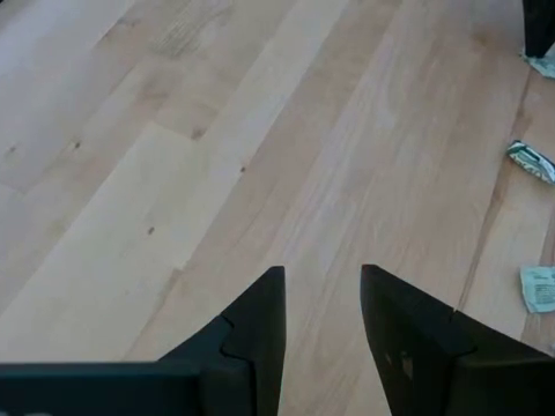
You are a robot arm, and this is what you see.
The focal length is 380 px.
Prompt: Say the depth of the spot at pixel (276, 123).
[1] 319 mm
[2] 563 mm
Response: 1

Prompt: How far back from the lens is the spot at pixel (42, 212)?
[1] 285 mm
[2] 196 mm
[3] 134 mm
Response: 1

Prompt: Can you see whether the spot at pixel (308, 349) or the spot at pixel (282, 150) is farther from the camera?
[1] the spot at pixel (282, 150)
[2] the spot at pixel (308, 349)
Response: 1

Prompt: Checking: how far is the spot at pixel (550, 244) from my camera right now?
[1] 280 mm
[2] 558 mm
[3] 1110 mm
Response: 1

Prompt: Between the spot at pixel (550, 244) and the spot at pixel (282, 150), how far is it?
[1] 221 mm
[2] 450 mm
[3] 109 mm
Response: 1

